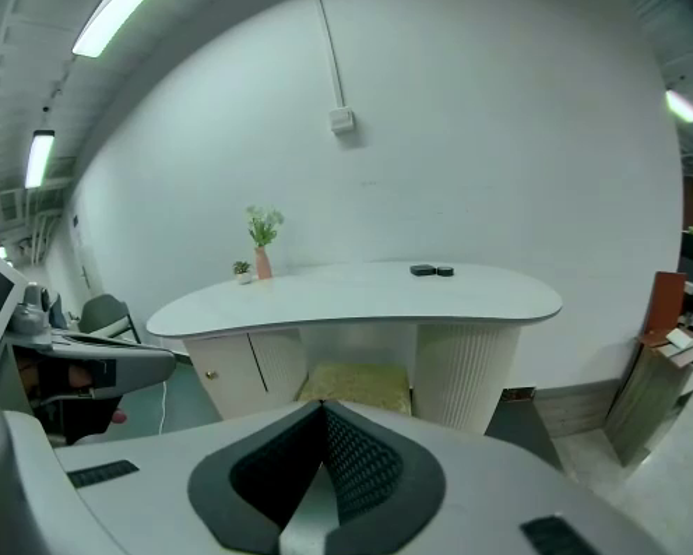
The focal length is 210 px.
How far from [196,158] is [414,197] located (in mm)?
1079

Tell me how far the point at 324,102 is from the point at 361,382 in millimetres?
1044

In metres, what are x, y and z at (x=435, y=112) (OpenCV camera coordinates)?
(0.328, -0.600, 0.649)

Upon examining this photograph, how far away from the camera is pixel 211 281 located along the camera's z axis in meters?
1.039

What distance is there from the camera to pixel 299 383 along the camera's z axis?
656 mm

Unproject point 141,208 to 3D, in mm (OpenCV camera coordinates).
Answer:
(-1374, -502, 1049)

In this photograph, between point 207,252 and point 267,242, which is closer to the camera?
point 267,242

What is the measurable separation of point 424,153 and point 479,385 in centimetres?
75.1

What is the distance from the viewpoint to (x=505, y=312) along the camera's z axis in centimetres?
32.0

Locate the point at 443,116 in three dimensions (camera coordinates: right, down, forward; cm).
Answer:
(35.6, -58.4, 64.7)

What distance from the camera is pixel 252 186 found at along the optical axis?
2.820 feet

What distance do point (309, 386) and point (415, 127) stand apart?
0.983 metres

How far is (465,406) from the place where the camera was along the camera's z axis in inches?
18.02

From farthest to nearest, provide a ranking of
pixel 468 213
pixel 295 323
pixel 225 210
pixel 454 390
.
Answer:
pixel 225 210, pixel 468 213, pixel 454 390, pixel 295 323

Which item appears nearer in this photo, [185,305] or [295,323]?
[295,323]

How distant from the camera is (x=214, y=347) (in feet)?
1.469

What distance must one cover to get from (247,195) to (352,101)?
23.03 inches

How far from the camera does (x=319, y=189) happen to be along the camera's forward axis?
80.6 centimetres

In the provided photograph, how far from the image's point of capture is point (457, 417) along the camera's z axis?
47.3 centimetres

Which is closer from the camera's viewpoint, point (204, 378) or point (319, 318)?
point (319, 318)

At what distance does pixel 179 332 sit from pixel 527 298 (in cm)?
74.0

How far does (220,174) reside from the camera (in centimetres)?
87.6

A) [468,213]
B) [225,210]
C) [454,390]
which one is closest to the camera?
[454,390]
